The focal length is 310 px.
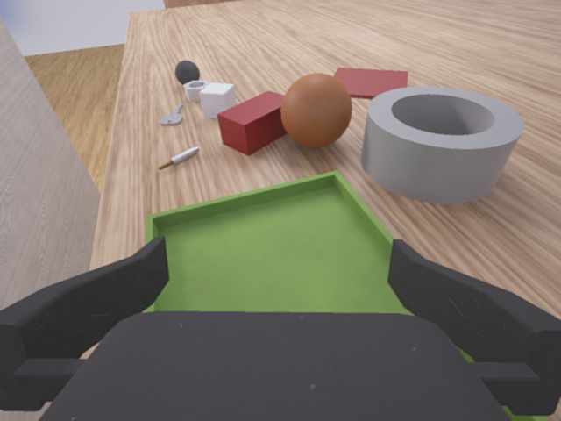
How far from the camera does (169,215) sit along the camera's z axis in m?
0.219

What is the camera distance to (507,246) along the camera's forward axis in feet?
0.659

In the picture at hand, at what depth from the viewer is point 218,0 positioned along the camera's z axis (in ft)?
7.154

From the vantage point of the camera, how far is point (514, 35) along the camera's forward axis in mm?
574

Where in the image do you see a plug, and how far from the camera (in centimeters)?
(181, 157), 29.0 centimeters

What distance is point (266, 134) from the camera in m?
0.305

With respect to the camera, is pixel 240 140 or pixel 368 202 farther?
pixel 240 140

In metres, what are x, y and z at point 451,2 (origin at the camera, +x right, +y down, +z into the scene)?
(0.480, -0.583, 0.856)

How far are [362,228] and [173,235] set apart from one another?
0.441ft

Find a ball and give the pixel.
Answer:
(316, 110)

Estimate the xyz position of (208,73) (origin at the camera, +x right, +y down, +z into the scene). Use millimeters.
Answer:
(-116, -221, 492)

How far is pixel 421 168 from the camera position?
0.724ft

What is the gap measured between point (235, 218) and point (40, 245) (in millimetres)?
820

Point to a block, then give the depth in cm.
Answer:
(252, 123), 28.3 cm

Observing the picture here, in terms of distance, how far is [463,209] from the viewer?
0.229 metres

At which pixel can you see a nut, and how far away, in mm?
(194, 92), 397 mm

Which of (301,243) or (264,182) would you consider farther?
(264,182)

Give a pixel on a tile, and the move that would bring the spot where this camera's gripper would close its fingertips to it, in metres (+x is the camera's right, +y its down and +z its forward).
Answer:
[370,81], offset (0.124, -0.202, 0.271)

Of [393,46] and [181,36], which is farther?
[181,36]

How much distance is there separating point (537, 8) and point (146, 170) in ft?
3.247

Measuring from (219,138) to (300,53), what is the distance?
1.038 feet

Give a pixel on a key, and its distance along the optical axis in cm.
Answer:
(173, 117), 36.4 cm

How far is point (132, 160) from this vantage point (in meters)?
0.302
